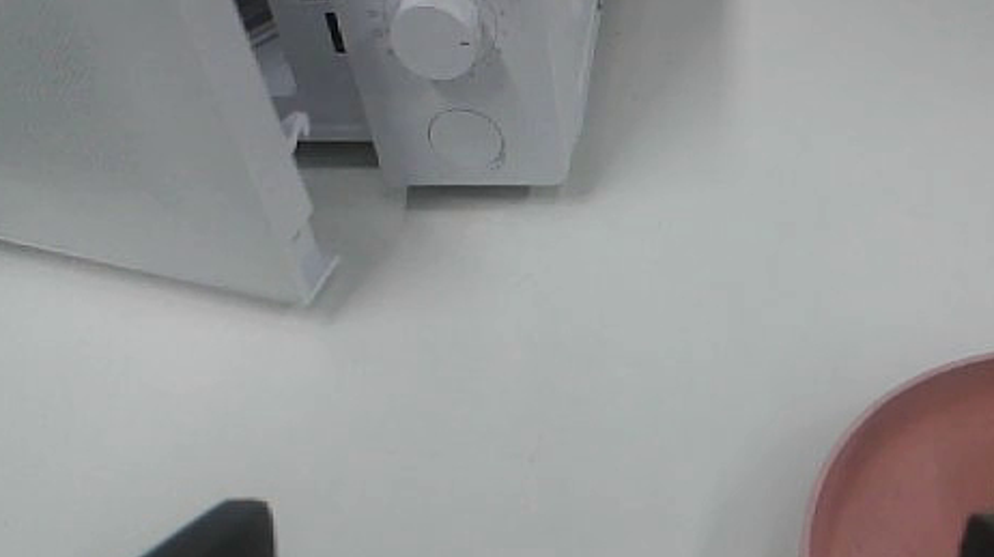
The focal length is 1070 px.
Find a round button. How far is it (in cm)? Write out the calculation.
Pixel: (463, 136)
Endpoints: (431, 139), (502, 139)
Span in pixels = 502 - 431 = 71 px
Real span ≈ 3.4 cm
Depth = focal length · real span / span in pixels = 1070 · 3.4 / 71 = 51.2 cm
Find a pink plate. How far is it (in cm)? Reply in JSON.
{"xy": [913, 469], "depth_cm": 38.9}
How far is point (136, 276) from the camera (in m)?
0.509
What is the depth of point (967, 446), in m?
0.395
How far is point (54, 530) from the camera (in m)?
0.416
